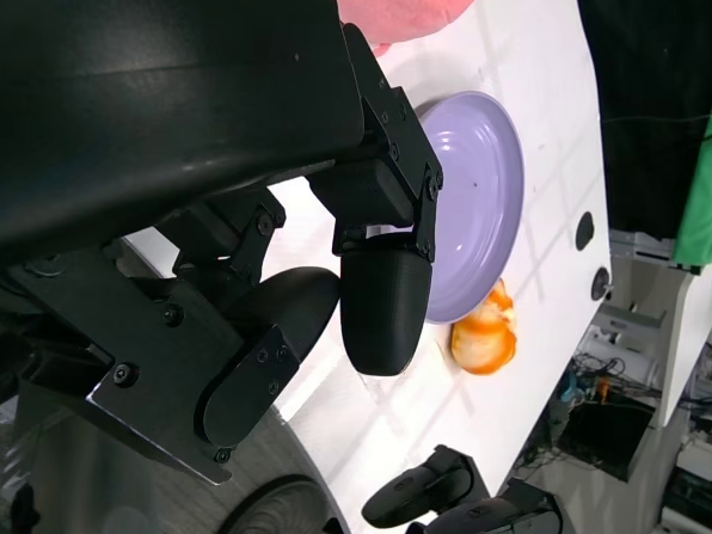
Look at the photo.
### distance from the plate near (472, 212) to the surface at (419, 198) (cm)? Digits only.
32.5

### Nearer to camera: the plate near (472, 212), or the surface at (172, 398)?
surface at (172, 398)

### Say how far the surface at (172, 398) is from the surface at (627, 245). I need it in cm. Digits only.
117.8

### What's the 3D distance the surface at (259, 66) to the surface at (509, 286) (cm)? Digits only.
51.6

### Say how much deeper the surface at (627, 245) sits than the surface at (419, 198). I need it in cm. Digits only.
92.5

